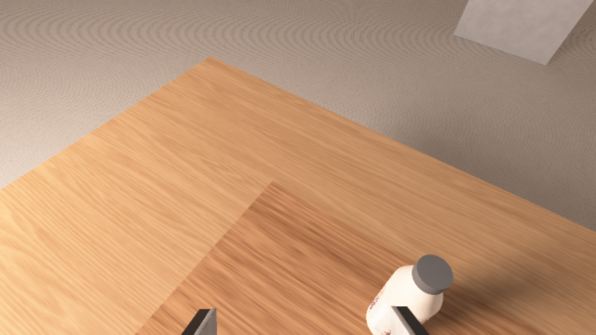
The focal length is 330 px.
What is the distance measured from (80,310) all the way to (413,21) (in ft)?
8.852

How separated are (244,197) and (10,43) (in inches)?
93.13

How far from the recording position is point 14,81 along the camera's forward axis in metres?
1.755

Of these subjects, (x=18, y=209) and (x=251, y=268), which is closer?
(x=251, y=268)

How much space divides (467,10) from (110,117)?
7.615ft

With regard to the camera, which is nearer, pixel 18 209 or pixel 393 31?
pixel 18 209

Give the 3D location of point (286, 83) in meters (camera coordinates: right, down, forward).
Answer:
(-0.067, -0.487, 1.893)

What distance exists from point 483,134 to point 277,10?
1.680 meters

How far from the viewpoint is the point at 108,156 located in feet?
1.694

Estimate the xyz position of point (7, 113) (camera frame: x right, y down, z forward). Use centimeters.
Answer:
(-141.6, -26.1, 159.9)

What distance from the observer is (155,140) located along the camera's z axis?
0.544 metres

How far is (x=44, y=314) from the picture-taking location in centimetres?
36.8

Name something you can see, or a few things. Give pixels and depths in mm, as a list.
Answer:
- bottle (411, 292): 284 mm

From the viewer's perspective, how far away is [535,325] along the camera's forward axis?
393mm

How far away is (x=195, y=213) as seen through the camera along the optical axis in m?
0.461

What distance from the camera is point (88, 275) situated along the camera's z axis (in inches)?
15.65

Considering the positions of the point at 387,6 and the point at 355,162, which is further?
the point at 387,6

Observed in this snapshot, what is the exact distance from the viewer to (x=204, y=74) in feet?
2.187
